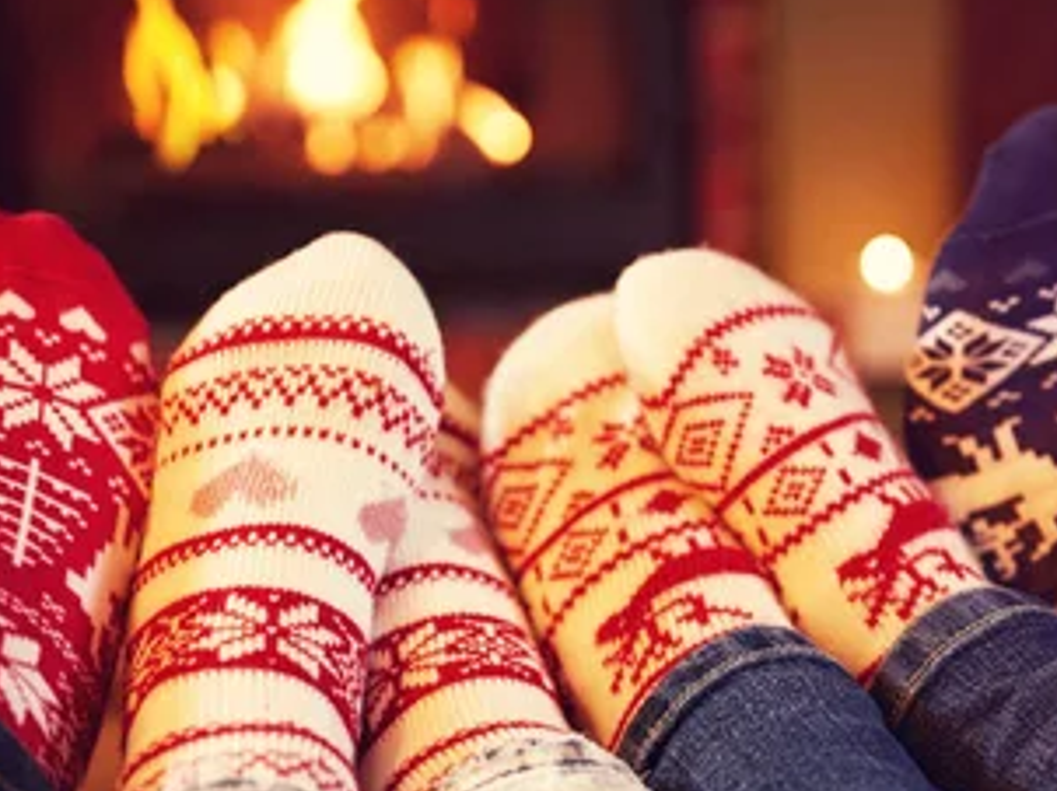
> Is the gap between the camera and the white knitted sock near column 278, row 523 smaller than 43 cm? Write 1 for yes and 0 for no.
0
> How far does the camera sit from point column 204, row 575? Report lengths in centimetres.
I'd say 86.2 cm.
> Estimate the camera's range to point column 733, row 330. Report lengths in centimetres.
Maybe 102.0 cm.
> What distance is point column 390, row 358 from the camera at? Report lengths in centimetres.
That's 96.3 cm.
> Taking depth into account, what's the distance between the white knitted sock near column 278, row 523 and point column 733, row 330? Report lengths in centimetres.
About 23.7 cm apart.
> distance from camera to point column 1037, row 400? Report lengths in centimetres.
I'd say 100.8 cm.
